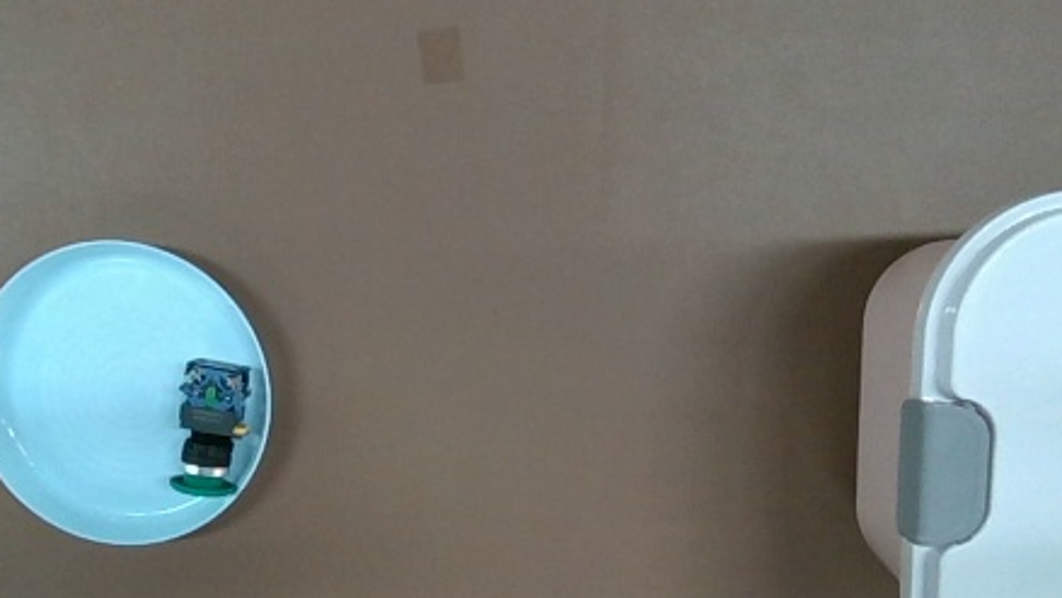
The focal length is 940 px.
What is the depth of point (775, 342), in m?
0.552
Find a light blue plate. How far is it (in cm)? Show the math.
Pixel: (88, 335)
Edges: (119, 243), (119, 543)
Span in the image = 543 − 243 = 300 px
Actual span ≈ 18.4 cm
Distance = focal length × actual span / span in the image = 940 × 18.4 / 300 = 57.7 cm
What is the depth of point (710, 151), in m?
0.535
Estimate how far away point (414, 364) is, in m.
0.566
